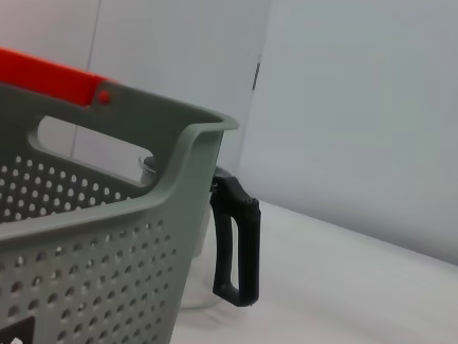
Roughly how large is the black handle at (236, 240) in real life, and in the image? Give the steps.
Physical size ≈ 10.9 cm
Edges: (235, 177), (238, 305)
Apparent size = √((238 − 235)² + (305 − 177)²) = 128 px
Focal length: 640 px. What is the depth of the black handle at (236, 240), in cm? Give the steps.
Depth = focal length × physical size ÷ apparent size = 640 × 10.9 ÷ 128 = 54.5 cm
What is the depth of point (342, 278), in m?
0.736
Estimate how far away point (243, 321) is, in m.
0.571
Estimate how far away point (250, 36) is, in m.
0.933
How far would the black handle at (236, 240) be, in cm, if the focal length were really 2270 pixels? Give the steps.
Depth = focal length × physical size ÷ apparent size = 2270 × 10.9 ÷ 128 = 193.3 cm
